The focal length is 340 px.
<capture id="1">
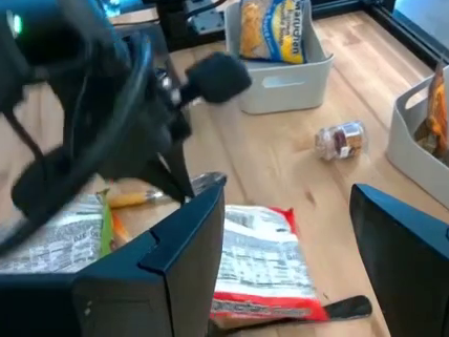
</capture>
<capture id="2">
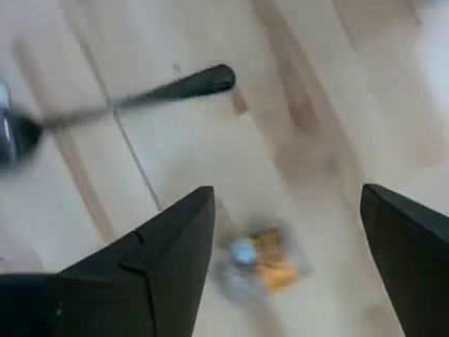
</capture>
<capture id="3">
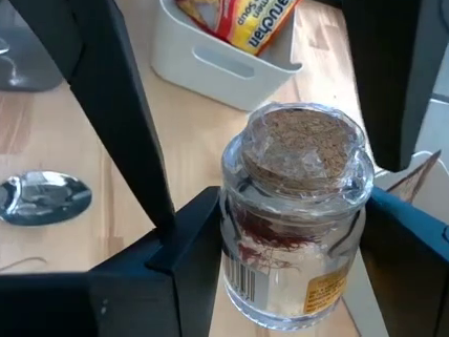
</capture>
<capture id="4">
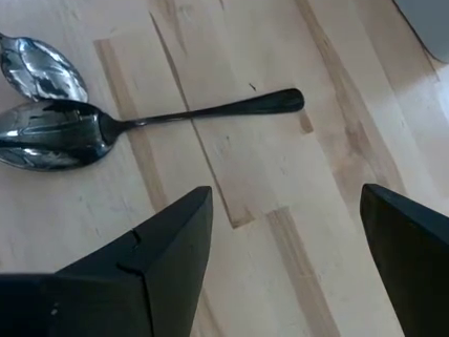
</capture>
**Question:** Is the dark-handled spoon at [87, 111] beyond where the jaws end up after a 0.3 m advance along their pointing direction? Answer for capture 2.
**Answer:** No

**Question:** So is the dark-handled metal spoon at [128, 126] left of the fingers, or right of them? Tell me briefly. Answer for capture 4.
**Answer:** From what I can see, left.

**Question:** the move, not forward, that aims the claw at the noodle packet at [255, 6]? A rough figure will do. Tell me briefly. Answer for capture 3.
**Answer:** Approximately 0.02 m to the left and 0.07 m up.

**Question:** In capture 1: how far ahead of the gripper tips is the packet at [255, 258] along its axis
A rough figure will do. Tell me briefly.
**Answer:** About 0.16 m along the axis.

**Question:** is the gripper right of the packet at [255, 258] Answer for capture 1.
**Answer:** Yes

